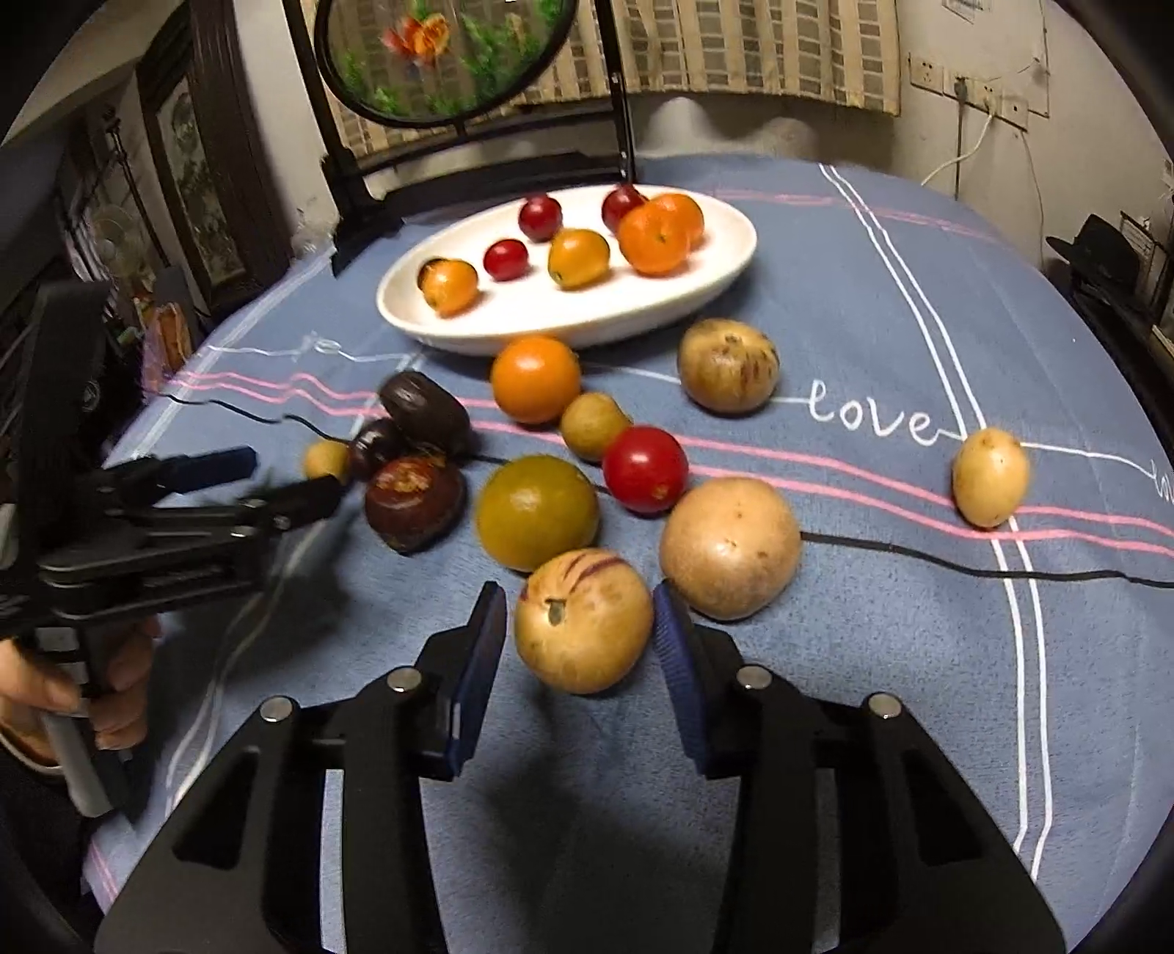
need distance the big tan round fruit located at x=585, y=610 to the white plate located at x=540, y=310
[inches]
About 8.1 in.
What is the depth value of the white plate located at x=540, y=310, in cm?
About 26.0 cm.
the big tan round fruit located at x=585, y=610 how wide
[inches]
About 1.5 in.
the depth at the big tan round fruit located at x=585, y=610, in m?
About 0.108 m.
